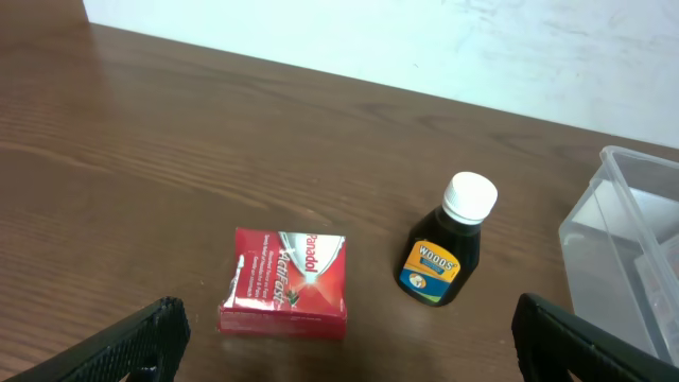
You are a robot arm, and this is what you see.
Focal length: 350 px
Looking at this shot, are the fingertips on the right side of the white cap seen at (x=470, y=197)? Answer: no
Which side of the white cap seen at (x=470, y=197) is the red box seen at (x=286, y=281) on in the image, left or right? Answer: left
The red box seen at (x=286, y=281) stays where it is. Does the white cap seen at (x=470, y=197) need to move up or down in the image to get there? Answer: down
